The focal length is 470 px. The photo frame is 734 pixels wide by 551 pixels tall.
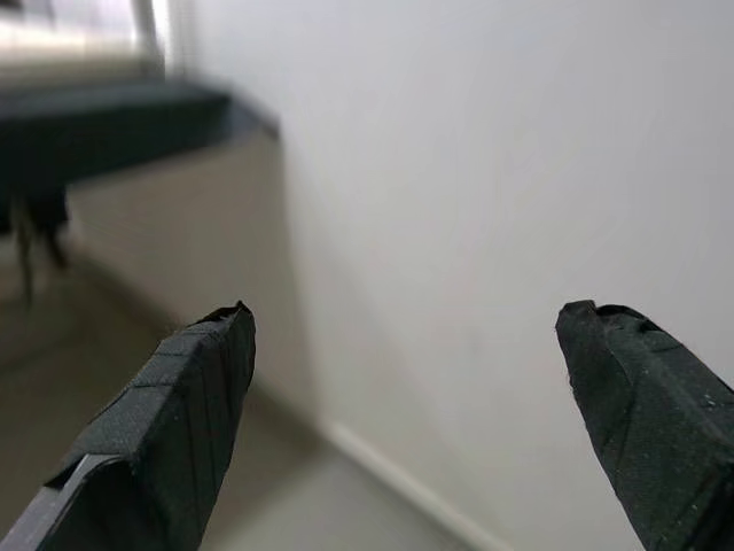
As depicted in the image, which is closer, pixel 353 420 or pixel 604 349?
pixel 604 349

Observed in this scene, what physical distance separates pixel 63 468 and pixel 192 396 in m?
0.019

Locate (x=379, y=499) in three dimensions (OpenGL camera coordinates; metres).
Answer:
(0.025, -0.455, -0.913)

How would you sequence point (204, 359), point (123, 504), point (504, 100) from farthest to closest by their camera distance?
point (504, 100) → point (204, 359) → point (123, 504)

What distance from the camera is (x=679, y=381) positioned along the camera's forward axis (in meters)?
0.070

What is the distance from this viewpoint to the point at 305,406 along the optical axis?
951mm

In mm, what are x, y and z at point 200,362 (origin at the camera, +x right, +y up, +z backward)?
(-28, -16, -78)

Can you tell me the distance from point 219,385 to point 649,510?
7.4 cm

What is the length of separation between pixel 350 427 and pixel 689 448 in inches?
34.34

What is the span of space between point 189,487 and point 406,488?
34.30 inches

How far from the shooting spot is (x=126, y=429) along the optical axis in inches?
2.47

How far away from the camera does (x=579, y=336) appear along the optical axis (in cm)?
9.2

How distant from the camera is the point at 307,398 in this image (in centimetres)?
93.5

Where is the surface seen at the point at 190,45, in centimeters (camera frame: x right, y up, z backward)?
(-29.4, 37.5, -77.5)

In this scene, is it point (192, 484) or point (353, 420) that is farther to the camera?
point (353, 420)

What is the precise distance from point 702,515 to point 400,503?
0.913 meters

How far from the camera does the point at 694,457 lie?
62mm

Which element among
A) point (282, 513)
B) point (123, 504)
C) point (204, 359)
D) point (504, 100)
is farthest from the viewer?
point (282, 513)

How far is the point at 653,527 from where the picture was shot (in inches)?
2.78

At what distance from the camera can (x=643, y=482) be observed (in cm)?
7.3

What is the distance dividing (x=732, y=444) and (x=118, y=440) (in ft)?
0.260

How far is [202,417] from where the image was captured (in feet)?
0.248

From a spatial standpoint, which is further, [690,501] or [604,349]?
[604,349]
